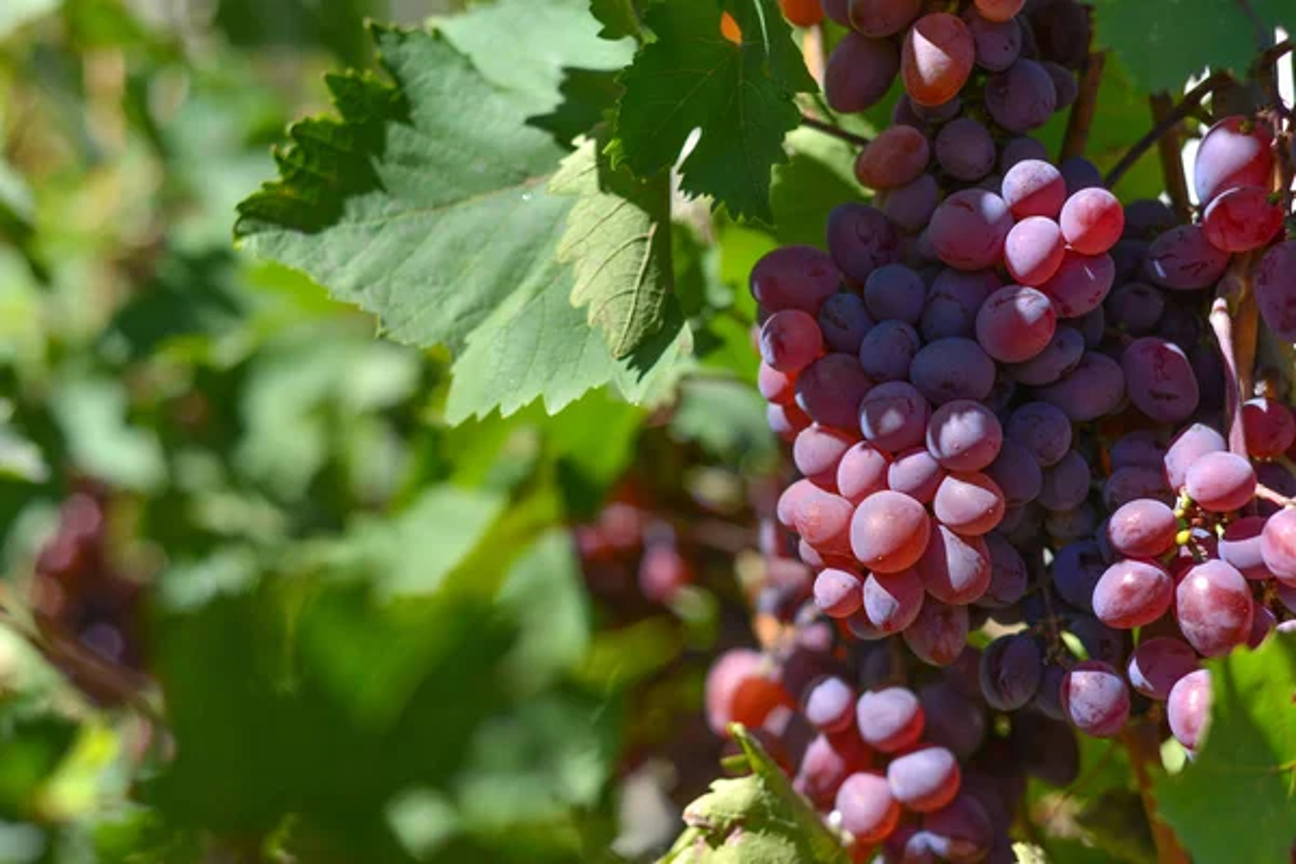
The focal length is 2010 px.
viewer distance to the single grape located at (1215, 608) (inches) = 17.7
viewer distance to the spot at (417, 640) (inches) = 20.3
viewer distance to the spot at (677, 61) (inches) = 19.2
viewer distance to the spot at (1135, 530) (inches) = 18.1
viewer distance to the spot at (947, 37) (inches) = 18.5
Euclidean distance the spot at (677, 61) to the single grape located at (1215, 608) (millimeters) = 180
